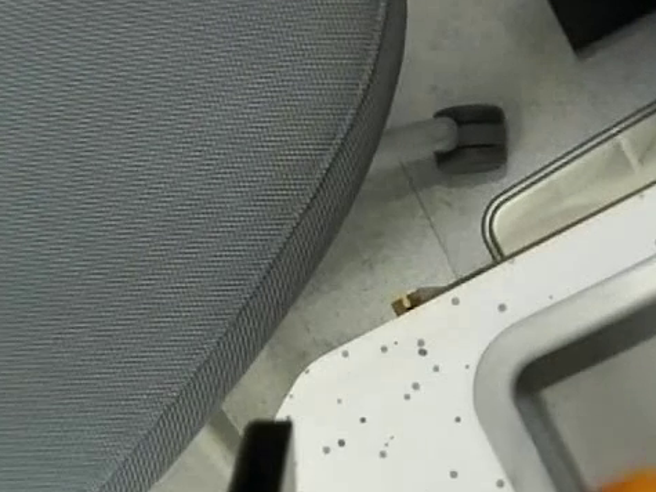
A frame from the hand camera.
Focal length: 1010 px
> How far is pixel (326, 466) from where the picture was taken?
38.7cm
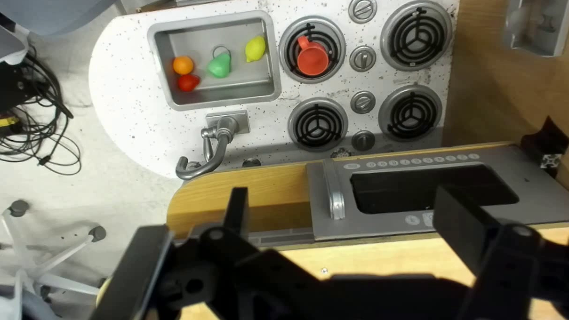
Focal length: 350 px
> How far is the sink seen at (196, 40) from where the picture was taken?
73.7cm
